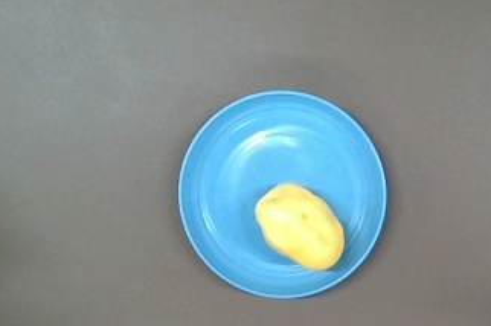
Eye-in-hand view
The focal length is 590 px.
Judging by the image, how wide do you think the plate is?
1. 35.2 cm 2. 20.0 cm
Answer:
2
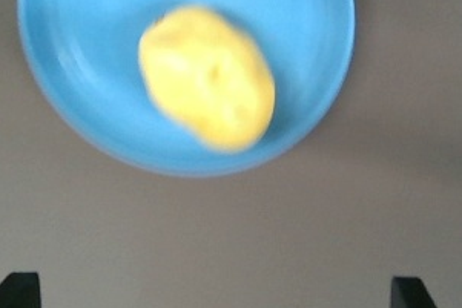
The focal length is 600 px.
Judging by the image, how wide do you think the potato is?
1. 12.5 cm 2. 8.8 cm 3. 6.1 cm 4. 4.3 cm
Answer:
2
